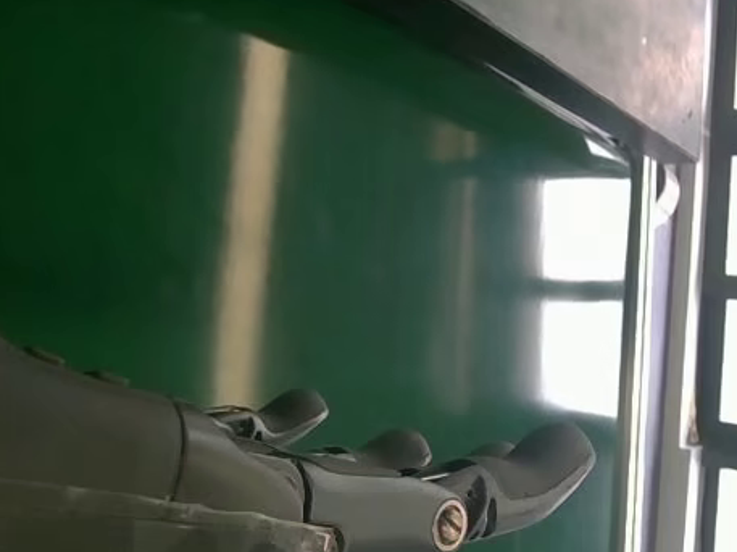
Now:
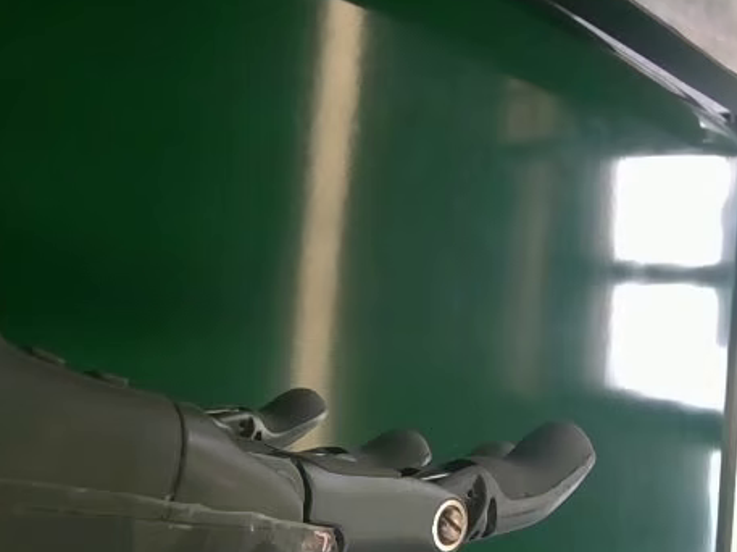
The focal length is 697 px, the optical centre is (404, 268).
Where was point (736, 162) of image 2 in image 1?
[626, 183]
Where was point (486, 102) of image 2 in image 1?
[364, 126]
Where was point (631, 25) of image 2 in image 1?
[508, 55]
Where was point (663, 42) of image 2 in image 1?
[540, 72]
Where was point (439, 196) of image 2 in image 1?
[315, 216]
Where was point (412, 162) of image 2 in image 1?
[285, 183]
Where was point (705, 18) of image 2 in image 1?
[578, 48]
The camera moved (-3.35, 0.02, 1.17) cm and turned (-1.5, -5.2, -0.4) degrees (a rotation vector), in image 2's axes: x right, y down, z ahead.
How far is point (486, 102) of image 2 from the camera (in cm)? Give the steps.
Match in image 1: (364, 126)
Lens distortion: small
Without the rotation = (364, 126) rotated by (1.5, 5.2, 0.4) degrees = (428, 107)
Disparity in x = 428 - 486 = -58 px
Pixels from centre = 428 - 404 = 24 px
Depth = (focal length * move right - pixels from centre * move ahead) / disparity = (697 * (-3.35) - 24 * 1.17) / (-58) = (-2334.95 - 28.08) / (-58) = -2363.03 / (-58) = 40.7 cm
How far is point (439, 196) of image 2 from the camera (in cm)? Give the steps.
Match in image 1: (315, 216)
Lens distortion: small
Without the rotation = (315, 216) rotated by (1.5, 5.2, 0.4) degrees = (379, 198)
Disparity in x = 379 - 439 = -60 px
Pixels from centre = 379 - 404 = -25 px
Depth = (focal length * move right - pixels from centre * move ahead) / disparity = (697 * (-3.35) - (-25) * 1.17) / (-60) = (-2334.95 - (-29.25)) / (-60) = -2305.7 / (-60) = 38.4 cm
